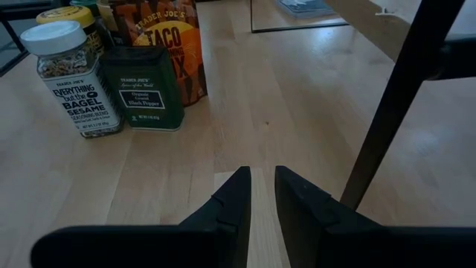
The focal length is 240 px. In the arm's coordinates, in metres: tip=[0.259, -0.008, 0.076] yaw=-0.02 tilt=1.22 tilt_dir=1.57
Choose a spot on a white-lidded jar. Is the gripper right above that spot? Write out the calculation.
White-lidded jar: pixel (68, 70)
Going straight down, the gripper lands at: (261, 256)
Gap right in the picture ≈ -0.160 m
Gap up in the picture ≈ 0.124 m
Picture right, in the arm's axes = (cos(yaw), sin(yaw)) = (cos(-0.02), sin(-0.02)) = (1.000, -0.020)
Picture up, in the arm's axes = (-sin(yaw), cos(yaw)) = (0.020, 1.000)
Move = gap right · picture right + gap up · picture up = -0.160 · (1.000, -0.020) + 0.124 · (0.020, 1.000) = (-0.158, 0.127) m
Goal = tip + move = (0.259, -0.008) + (-0.158, 0.127) = (0.101, 0.119) m
Length of the move = √((-0.158)² + 0.127²) = 0.203 m
Lined up (within 0.02 m)? 0.203 ≥ 0.02, so no
